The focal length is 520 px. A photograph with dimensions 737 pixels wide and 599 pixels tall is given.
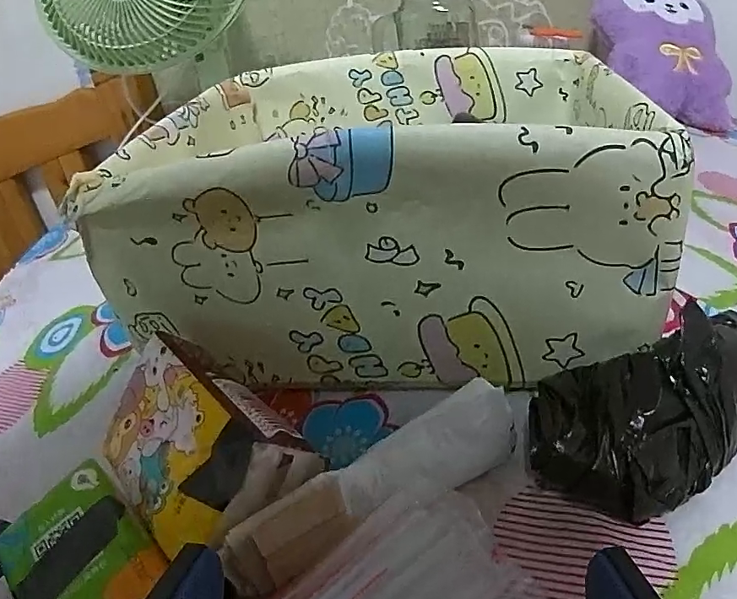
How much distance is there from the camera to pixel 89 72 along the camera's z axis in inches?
23.09

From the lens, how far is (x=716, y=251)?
244 mm

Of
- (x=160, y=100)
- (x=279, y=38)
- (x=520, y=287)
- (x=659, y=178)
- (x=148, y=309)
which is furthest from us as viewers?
(x=160, y=100)

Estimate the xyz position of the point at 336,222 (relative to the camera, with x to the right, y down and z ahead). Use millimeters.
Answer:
(-9, -22, 148)

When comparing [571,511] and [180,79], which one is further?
[180,79]

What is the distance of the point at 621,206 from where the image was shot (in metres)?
0.13

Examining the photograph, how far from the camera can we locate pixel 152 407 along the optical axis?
152 mm

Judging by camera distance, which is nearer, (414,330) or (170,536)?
(170,536)

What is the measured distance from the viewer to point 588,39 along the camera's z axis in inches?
21.12

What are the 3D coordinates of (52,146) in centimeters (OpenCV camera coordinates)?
(-47.7, -25.9, 66.9)

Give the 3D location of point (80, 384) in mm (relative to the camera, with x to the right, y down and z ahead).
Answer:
(-148, 36, 235)

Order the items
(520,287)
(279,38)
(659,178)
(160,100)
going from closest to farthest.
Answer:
(659,178)
(520,287)
(279,38)
(160,100)

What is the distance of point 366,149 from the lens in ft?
0.43

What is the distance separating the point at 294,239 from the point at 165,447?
7.2cm

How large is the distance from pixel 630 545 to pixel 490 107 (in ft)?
0.71

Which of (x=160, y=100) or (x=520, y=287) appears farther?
(x=160, y=100)

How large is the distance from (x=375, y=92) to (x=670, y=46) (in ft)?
1.16

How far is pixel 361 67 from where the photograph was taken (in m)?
0.26

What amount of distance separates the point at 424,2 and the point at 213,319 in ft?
1.29

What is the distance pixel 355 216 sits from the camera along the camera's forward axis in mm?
146

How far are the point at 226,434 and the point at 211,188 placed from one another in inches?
2.69

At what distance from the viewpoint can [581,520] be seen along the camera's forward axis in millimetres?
135

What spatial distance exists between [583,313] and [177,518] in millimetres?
134
